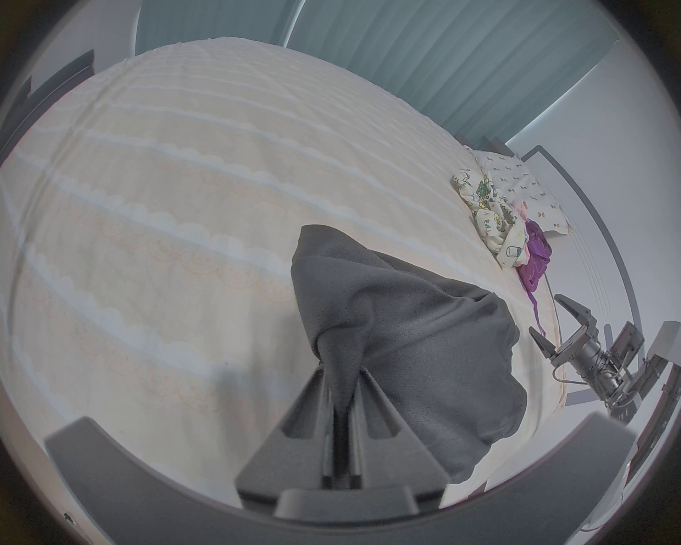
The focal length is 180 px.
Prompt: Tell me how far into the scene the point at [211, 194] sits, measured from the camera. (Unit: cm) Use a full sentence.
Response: The camera is separated from the point at [211, 194] by 12.3 centimeters.

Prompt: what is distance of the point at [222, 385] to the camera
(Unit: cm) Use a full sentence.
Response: In this image, the depth of the point at [222, 385] is roughly 8.3 centimeters.

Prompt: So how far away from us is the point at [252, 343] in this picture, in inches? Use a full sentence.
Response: The estimated depth of the point at [252, 343] from the camera is 3.9 inches.

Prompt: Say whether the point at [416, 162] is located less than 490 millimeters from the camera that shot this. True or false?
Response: True

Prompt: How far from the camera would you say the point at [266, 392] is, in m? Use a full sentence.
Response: From the lens, the point at [266, 392] is about 0.092 meters away.

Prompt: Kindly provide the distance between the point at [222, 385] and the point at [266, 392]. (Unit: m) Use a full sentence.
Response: The point at [266, 392] lies at a distance from the point at [222, 385] of about 0.026 meters.

